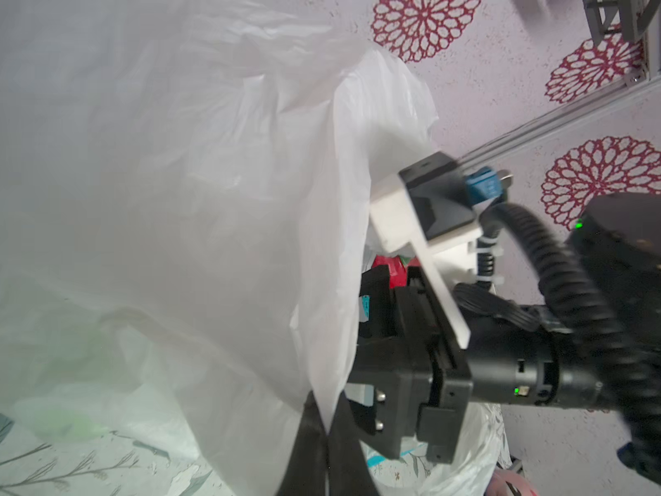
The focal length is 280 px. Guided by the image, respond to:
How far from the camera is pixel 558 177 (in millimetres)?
683

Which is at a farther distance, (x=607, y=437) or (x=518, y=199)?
(x=518, y=199)

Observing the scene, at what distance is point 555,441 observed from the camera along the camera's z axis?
628mm

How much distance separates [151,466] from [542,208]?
0.876 m

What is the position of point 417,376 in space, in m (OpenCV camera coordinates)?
(0.039, 0.054, 0.124)

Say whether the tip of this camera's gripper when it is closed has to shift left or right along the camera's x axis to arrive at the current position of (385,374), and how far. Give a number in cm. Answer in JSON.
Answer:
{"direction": "right", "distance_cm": 2.5}

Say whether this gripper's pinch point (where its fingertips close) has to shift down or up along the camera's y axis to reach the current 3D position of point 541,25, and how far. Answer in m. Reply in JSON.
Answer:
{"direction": "up", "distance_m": 0.415}

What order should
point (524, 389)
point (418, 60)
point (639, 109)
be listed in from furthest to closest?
point (639, 109)
point (418, 60)
point (524, 389)

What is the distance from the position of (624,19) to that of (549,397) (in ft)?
1.568

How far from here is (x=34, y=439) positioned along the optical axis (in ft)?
0.629

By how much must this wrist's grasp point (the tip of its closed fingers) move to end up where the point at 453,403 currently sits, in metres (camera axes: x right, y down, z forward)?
(0.056, 0.016, 0.031)

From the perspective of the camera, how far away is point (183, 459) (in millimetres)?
227

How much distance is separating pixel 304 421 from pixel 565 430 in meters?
0.826

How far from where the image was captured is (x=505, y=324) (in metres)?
0.157

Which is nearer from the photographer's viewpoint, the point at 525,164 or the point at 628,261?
the point at 628,261

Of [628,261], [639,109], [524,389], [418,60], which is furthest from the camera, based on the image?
[639,109]

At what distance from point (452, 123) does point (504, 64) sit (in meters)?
0.156

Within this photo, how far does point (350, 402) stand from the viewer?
0.143 metres

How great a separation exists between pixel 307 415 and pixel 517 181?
873 mm

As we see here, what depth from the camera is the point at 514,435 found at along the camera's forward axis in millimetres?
688

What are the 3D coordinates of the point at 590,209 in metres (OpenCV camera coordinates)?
(0.130, -0.018, 0.137)

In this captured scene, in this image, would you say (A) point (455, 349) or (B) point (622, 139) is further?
(B) point (622, 139)

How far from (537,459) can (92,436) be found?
0.861m

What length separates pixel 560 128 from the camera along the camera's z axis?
66.8 centimetres

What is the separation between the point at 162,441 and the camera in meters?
0.222

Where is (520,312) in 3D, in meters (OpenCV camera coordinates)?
(0.109, 0.034, 0.158)

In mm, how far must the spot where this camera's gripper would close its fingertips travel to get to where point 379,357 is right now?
45
